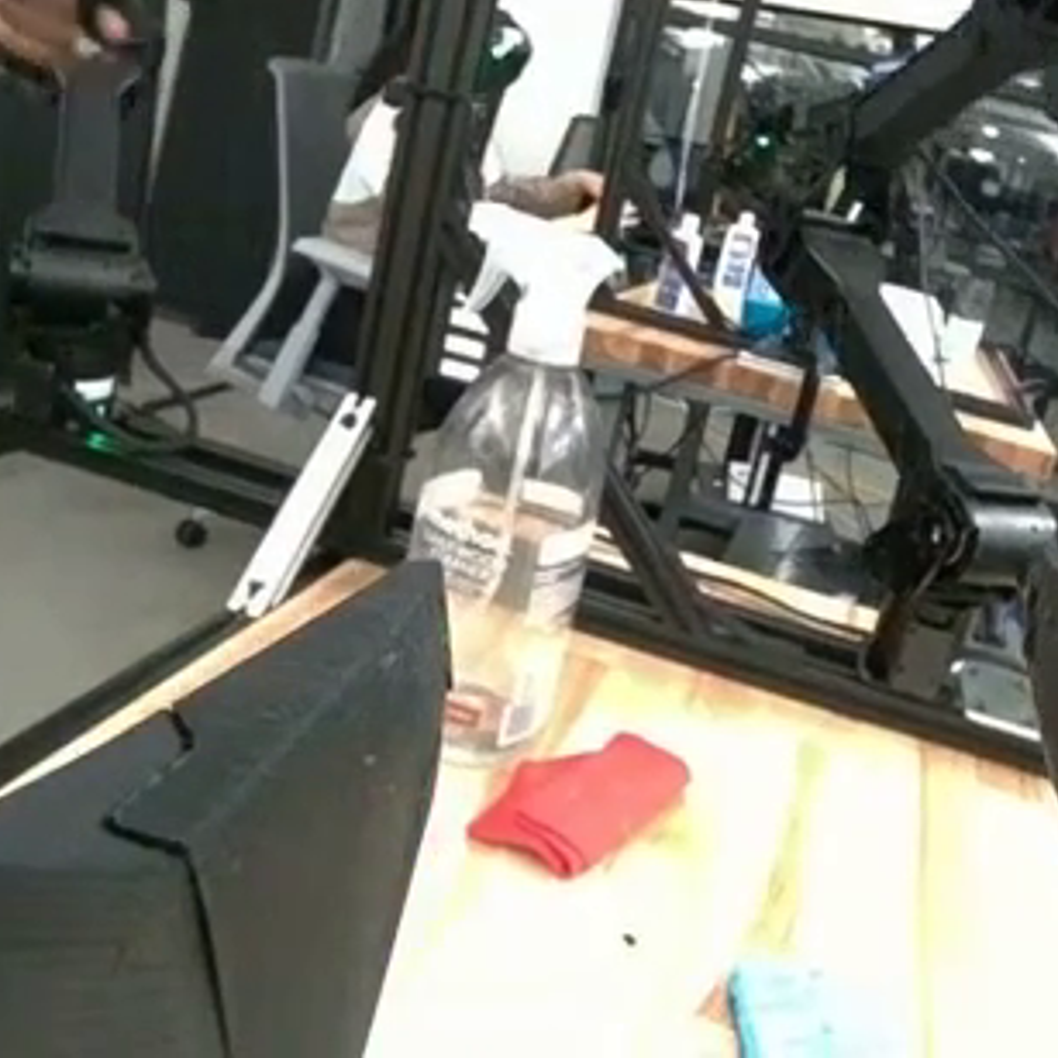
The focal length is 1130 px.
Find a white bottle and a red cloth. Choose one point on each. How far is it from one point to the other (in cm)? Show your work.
White bottle: pixel (508, 494), depth: about 50.4 cm
Red cloth: pixel (577, 804), depth: about 50.1 cm
Offset in the image plane: about 14.2 cm
Depth offset = 50.4 - 50.1 = 0.3 cm
Straight-line distance = sqrt(offset in the image plane^2 + depth offset^2) = sqrt(14.2^2 + 0.3^2) = 14.2 cm
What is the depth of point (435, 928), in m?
0.424
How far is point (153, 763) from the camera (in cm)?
6.7
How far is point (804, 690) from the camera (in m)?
0.675
